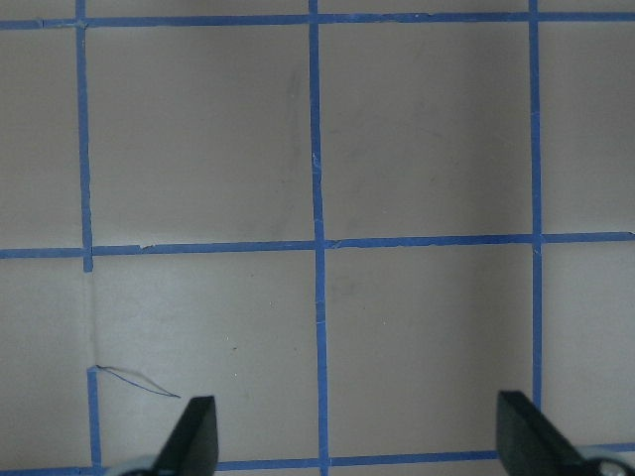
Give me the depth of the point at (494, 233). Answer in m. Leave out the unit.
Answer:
0.504
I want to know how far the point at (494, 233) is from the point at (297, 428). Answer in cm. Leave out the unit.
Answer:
30.4
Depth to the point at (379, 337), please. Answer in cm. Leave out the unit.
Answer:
50.5
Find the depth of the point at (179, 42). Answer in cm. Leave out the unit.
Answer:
48.3
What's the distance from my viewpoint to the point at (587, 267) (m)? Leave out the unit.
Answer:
0.510
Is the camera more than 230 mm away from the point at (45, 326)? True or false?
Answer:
true
